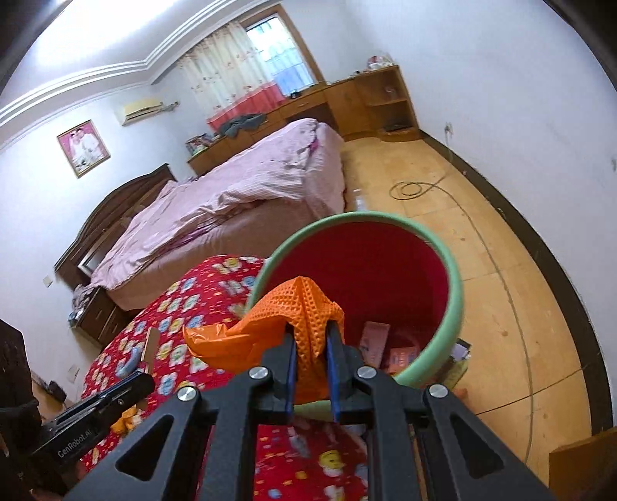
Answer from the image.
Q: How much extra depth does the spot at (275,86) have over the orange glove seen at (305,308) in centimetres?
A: 245
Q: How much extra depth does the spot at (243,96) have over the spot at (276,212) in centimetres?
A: 182
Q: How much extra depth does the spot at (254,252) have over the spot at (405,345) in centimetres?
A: 57
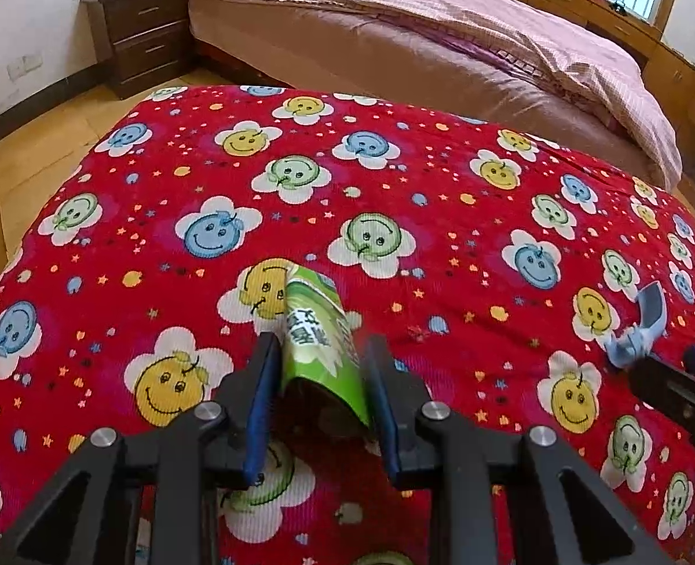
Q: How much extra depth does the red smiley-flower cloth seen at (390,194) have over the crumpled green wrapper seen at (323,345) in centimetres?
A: 9
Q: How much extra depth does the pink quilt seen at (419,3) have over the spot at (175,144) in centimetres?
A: 57
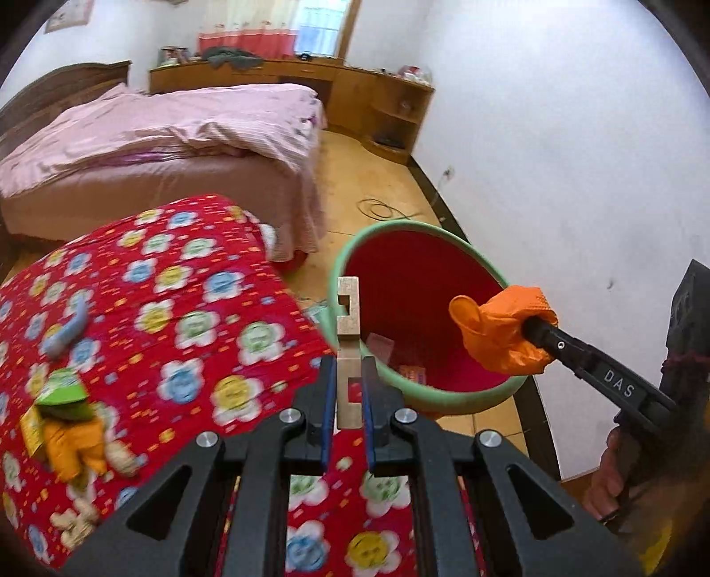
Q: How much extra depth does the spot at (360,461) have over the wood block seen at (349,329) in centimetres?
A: 4
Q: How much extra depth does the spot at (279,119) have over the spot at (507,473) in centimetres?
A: 69
